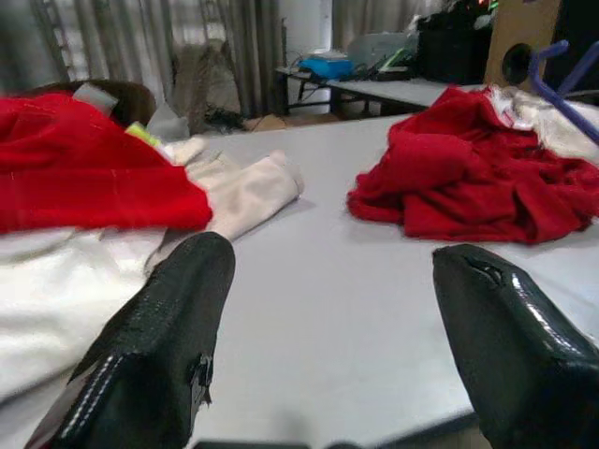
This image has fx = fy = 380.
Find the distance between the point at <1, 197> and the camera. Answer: 27.4 cm.
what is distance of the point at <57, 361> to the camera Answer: 22.9 cm.
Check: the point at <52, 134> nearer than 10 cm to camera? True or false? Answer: False.
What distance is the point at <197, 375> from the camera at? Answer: 7.4 cm.
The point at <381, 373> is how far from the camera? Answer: 23.6 cm.
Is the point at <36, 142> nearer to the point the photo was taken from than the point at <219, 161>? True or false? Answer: True.
